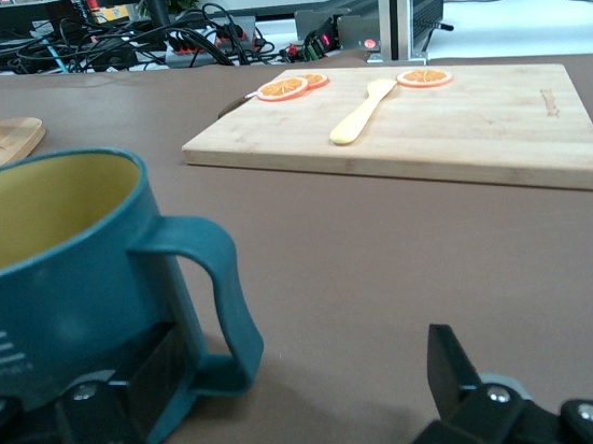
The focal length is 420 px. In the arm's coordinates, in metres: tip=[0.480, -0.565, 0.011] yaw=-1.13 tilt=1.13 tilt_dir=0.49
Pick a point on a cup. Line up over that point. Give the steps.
Cup: pixel (83, 276)
Spot straight below the gripper: (312, 381)
Gap right in the image ≈ -0.050 m
Gap up in the image ≈ -0.024 m (as if seen from straight overhead; perspective puts the point's pixel above the landing spot)
Image right, in the arm's axes = (cos(yaw), sin(yaw)) = (cos(-1.13), sin(-1.13)) = (0.427, -0.904)
Image up, in the arm's axes = (-sin(yaw), cos(yaw)) = (0.904, 0.427)
Move = gap right × image right + gap up × image up = -0.050 × (0.427, -0.904) + (-0.024) × (0.904, 0.427) = (-0.043, 0.035) m
New position = tip + move = (0.480, -0.565) + (-0.043, 0.035) = (0.437, -0.530) m
Length of the move = √((-0.043)² + 0.035²) = 0.055 m
Lined up before moving (within 0.02 m)? 0.055 ≥ 0.02, so no
